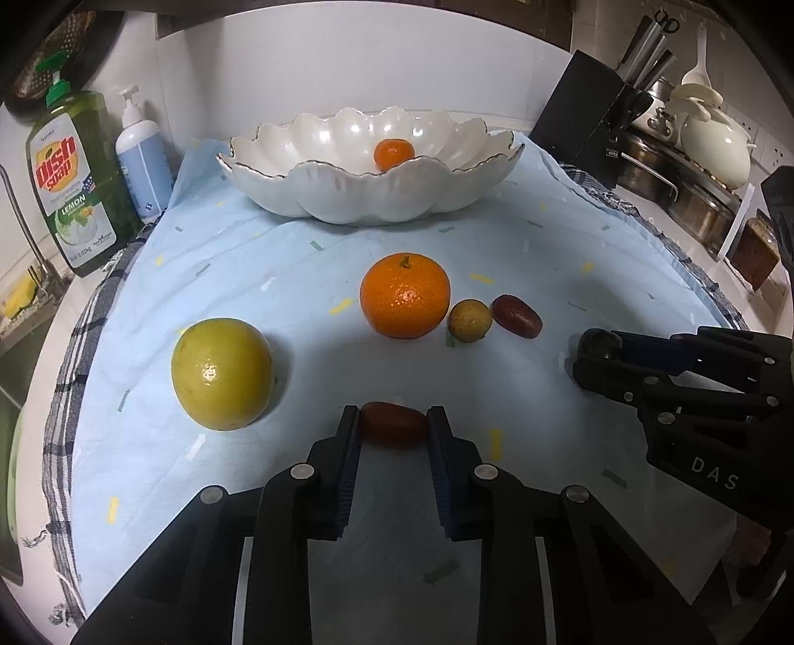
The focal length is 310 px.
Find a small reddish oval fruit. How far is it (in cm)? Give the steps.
Location: (394, 421)
Endpoints: (390, 448), (396, 404)
Size in pixels = √((396 − 390)² + (448 − 404)²) = 44 px
Real size ≈ 1.8 cm
Depth = focal length × real size ÷ size in pixels = 310 × 1.8 ÷ 44 = 12.7 cm
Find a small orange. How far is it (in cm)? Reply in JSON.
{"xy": [394, 153], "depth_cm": 28.0}
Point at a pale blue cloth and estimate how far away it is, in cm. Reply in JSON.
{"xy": [546, 247], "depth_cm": 22.2}
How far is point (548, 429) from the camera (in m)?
0.125
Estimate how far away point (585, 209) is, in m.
0.289
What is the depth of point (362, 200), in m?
0.183
